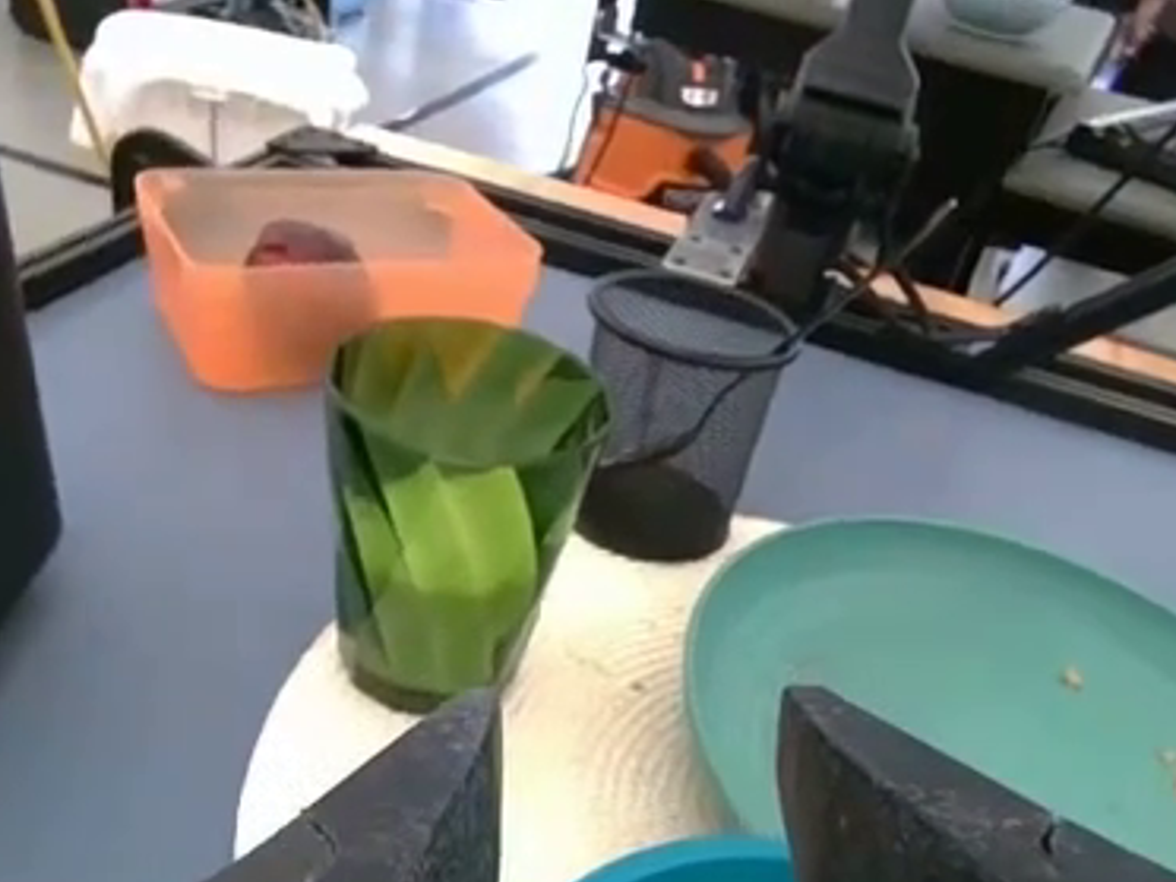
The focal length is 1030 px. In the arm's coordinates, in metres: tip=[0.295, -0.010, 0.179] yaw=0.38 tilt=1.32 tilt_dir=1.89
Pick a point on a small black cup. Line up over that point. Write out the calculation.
Small black cup: at (684, 409)
Going straight down, the gripper lands: below the image
Error right in the image ≈ 0.065 m
Error up in the image ≈ 0.298 m
Image right, in the arm's axes = (cos(yaw), sin(yaw)) = (cos(0.38), sin(0.38)) = (0.929, 0.371)
Image up, in the arm's axes = (-sin(yaw), cos(yaw)) = (-0.371, 0.929)
Move = error right × image right + error up × image up = 0.065 × (0.929, 0.371) + 0.298 × (-0.371, 0.929) = (-0.050, 0.301) m
Goal = tip + move = (0.295, -0.010) + (-0.050, 0.301) = (0.245, 0.291) m
Length of the move = √((-0.050)² + 0.301²) = 0.305 m
Already lined up (within 0.02 m)? 0.305 ≥ 0.02, so no
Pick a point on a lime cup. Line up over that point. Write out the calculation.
Lime cup: at (450, 504)
Going straight down, the gripper lands: below the image
Error right in the image ≈ -0.023 m
Error up in the image ≈ 0.175 m
Image right, in the arm's axes = (cos(yaw), sin(yaw)) = (cos(0.38), sin(0.38)) = (0.929, 0.371)
Image up, in the arm's axes = (-sin(yaw), cos(yaw)) = (-0.371, 0.929)
Move = error right × image right + error up × image up = -0.023 × (0.929, 0.371) + 0.175 × (-0.371, 0.929) = (-0.086, 0.154) m
Goal = tip + move = (0.295, -0.010) + (-0.086, 0.154) = (0.209, 0.144) m
Length of the move = √((-0.086)² + 0.154²) = 0.176 m
Already lined up (within 0.02 m)? 0.176 ≥ 0.02, so no
